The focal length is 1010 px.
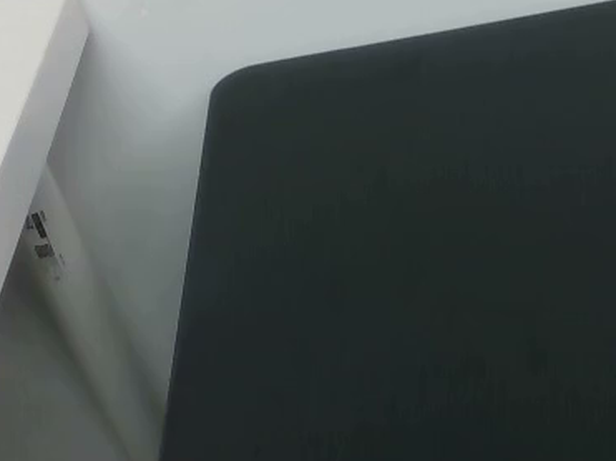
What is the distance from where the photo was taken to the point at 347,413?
0.407 m

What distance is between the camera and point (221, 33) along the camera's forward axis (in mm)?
604

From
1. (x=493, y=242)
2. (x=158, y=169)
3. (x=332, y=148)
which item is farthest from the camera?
(x=158, y=169)

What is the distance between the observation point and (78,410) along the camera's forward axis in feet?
2.492

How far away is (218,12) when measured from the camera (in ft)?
1.955

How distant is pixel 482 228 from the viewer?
0.488 m

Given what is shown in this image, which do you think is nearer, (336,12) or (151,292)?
(336,12)

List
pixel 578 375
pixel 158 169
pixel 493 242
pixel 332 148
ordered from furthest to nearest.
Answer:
pixel 158 169
pixel 332 148
pixel 493 242
pixel 578 375

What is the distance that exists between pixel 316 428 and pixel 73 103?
315 mm

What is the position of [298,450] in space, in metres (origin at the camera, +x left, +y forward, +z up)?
(0.004, 0.396, -0.086)

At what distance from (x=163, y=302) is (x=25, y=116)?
272 mm

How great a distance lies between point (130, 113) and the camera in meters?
0.638

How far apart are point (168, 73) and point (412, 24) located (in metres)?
0.151

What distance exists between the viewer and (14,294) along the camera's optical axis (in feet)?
2.239

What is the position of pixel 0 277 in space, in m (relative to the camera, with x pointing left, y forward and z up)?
(0.132, 0.438, -0.020)

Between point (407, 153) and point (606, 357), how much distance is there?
0.175 meters

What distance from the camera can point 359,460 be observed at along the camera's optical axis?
387 mm

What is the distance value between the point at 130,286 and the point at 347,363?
1.089 feet

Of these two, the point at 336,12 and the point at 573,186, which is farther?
the point at 336,12

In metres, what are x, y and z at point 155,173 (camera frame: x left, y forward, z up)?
(0.100, 0.666, 0.038)

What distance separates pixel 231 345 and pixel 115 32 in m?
0.242

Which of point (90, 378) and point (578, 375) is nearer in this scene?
point (578, 375)

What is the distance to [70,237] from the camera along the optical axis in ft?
2.159
